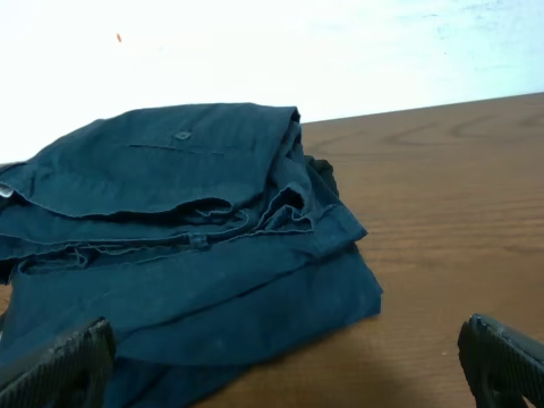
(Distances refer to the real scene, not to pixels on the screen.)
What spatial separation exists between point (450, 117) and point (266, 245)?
0.45 m

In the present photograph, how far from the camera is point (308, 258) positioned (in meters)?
0.25

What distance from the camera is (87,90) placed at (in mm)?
569

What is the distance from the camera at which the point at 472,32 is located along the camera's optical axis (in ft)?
1.74

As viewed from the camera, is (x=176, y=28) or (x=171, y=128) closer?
(x=171, y=128)

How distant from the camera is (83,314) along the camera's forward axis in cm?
22.3

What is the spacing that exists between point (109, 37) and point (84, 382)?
0.56 m

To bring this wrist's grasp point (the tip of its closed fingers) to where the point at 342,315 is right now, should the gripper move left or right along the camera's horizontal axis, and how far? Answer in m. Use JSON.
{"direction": "right", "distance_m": 0.045}

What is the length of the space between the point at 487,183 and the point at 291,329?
1.008ft

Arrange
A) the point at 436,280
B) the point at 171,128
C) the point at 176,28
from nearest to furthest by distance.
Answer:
the point at 436,280 < the point at 171,128 < the point at 176,28

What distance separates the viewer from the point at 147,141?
13.48 inches

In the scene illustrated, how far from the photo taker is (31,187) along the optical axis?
275mm

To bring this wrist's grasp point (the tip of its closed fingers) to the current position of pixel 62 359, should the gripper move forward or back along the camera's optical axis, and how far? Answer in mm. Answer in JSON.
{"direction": "back", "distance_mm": 19}

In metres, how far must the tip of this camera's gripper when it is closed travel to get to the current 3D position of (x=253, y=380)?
0.19

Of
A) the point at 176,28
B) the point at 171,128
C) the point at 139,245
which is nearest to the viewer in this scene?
the point at 139,245

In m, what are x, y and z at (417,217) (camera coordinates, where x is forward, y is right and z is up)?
(0.378, 0.153, -0.014)

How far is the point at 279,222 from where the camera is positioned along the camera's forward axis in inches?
10.17

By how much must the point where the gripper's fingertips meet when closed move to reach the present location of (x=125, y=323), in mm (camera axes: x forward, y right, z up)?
(130, -91, -38)

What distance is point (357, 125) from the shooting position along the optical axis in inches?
22.72

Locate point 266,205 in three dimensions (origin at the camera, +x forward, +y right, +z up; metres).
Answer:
(0.272, -0.003, -0.001)

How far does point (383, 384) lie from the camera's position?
0.795 feet

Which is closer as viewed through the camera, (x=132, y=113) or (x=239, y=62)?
(x=132, y=113)

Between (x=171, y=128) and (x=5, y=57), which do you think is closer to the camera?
(x=171, y=128)

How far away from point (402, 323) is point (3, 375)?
26.6cm

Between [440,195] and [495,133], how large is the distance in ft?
0.60

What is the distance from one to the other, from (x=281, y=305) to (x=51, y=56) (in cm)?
52.4

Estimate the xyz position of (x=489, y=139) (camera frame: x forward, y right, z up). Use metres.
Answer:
(0.486, 0.296, 0.087)
